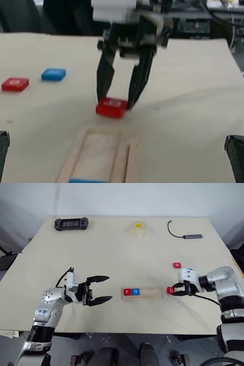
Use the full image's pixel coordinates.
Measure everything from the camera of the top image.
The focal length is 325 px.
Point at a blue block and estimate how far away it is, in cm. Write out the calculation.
Location: (52, 74)
Opposite edges: (41, 74), (65, 76)
Size in the image = sqrt((65 - 41)**2 + (76 - 74)**2) = 24 px
Real size ~ 3.8 cm
Distance = focal length * real size / size in the image = 325 * 3.8 / 24 = 51.5 cm
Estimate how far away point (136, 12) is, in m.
0.33
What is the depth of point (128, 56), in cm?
37.5
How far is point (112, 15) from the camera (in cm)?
33.7
